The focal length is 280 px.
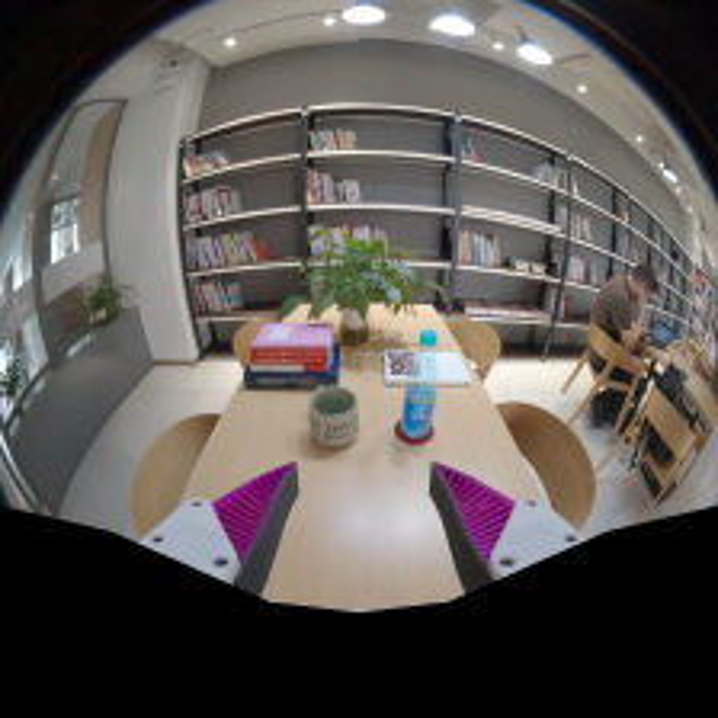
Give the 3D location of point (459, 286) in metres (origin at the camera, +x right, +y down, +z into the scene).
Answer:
(0.893, -0.638, 2.345)

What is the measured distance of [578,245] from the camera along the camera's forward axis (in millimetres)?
1983

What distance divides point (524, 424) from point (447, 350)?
0.360 meters

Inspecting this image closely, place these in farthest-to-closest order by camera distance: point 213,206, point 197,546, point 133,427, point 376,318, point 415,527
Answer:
point 213,206
point 133,427
point 376,318
point 415,527
point 197,546

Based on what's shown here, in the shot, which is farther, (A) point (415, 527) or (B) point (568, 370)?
(B) point (568, 370)

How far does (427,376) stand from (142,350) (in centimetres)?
273.0

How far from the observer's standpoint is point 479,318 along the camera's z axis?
2145 mm

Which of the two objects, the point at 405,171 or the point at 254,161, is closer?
the point at 254,161

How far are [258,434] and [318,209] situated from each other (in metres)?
1.930

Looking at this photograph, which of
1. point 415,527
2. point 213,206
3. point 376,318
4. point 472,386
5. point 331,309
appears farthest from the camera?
point 213,206

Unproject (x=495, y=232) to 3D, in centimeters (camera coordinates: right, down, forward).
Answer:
(116.9, -109.0, 204.6)

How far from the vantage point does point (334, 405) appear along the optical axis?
0.602 metres

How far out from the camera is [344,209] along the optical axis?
2021mm

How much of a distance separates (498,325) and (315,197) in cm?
201.2

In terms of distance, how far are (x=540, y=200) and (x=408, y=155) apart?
1.348m

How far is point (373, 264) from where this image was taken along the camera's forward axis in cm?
85.0

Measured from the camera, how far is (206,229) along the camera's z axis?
2.038m

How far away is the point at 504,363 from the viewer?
2275 mm

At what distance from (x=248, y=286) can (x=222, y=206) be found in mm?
802

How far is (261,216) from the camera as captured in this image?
1.998 m

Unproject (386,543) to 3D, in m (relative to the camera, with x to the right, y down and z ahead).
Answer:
(0.040, 0.287, 0.363)

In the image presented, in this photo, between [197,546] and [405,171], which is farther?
[405,171]

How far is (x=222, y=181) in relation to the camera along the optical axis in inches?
72.26
